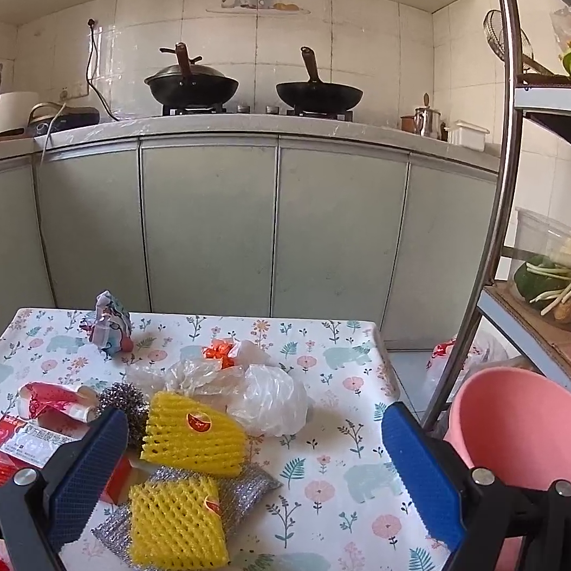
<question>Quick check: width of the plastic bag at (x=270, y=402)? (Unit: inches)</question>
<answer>2.4</answer>
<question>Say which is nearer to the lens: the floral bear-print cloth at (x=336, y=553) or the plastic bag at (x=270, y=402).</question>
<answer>floral bear-print cloth</answer>
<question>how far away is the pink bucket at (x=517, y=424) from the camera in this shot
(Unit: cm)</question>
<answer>30.0</answer>
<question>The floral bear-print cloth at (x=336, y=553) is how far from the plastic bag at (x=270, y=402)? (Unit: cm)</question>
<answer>12.8</answer>
